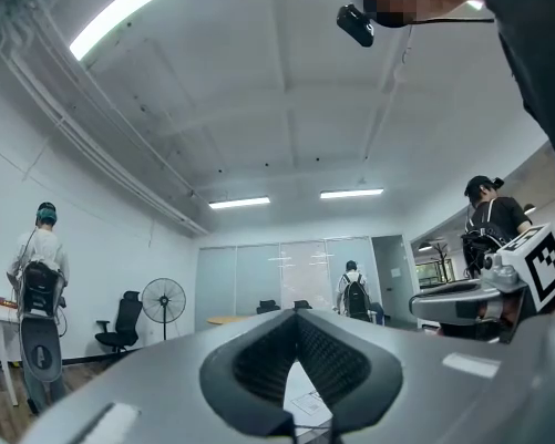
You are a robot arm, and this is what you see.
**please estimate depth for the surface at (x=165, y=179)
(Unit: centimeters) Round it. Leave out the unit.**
356

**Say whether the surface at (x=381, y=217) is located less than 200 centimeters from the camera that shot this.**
no

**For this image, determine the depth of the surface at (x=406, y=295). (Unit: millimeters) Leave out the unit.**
3299

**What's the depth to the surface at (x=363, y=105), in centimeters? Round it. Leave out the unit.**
228

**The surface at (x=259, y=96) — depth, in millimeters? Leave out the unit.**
2292

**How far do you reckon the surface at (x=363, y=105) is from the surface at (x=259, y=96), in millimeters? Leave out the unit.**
1711

